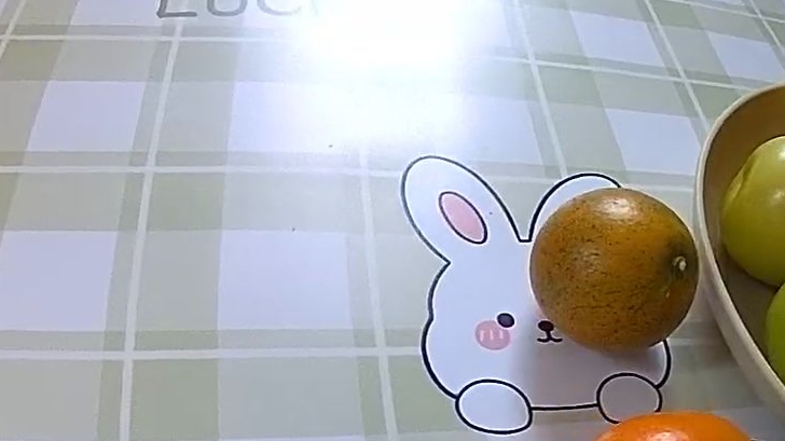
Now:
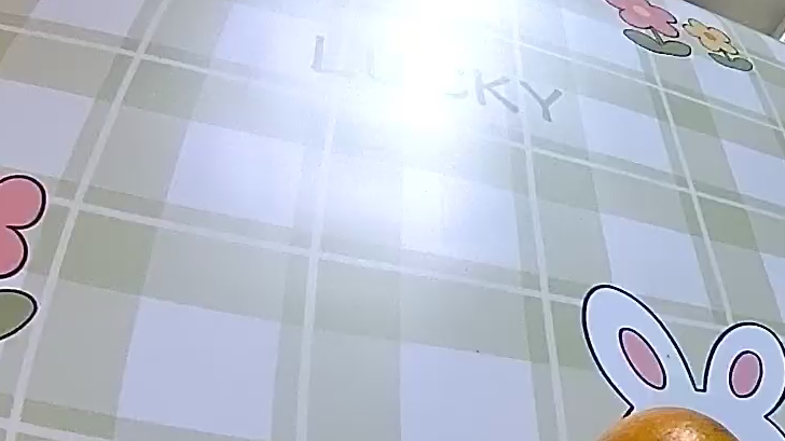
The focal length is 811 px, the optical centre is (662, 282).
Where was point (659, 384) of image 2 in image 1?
[479, 239]
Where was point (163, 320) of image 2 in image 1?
[21, 246]
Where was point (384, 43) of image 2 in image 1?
out of view
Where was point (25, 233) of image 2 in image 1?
out of view
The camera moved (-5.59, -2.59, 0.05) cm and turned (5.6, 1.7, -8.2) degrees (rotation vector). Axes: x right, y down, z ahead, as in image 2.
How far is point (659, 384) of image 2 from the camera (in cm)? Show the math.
Match in image 1: (479, 239)
Lens distortion: small
Corrected for the turn = (479, 239) rotated by (-5.6, -1.7, 8.2) degrees = (456, 291)
Parallax in x = 456 - 659 = -203 px
Pixels from centre = 456 - 662 = -206 px
Depth = (focal length · move right - pixels from centre · move ahead) / parallax = (811 · (-5.59) - (-206) · 0.05) / (-203) = (-4533.49 - (-10.3)) / (-203) = -4523.19 / (-203) = 22.3 cm
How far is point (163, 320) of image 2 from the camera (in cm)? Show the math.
Match in image 1: (21, 246)
Lens distortion: too large to triangulate
Estimated depth ≈ 15.4 cm
